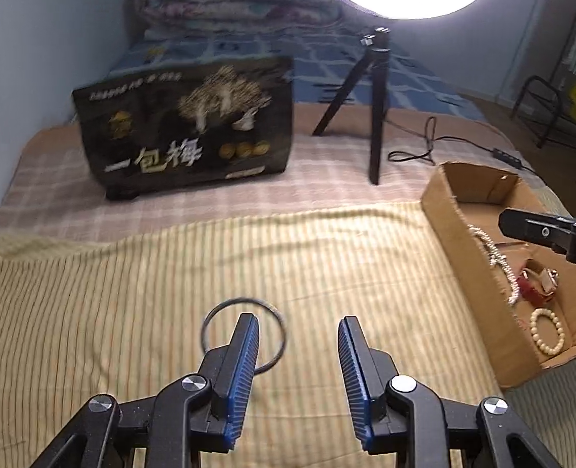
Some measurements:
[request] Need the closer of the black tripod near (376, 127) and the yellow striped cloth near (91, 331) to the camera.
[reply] yellow striped cloth
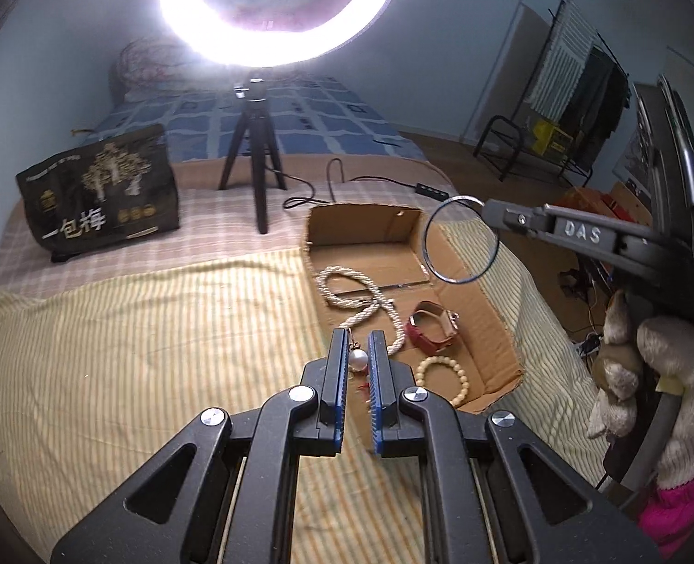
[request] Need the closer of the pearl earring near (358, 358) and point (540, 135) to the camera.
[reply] pearl earring near (358, 358)
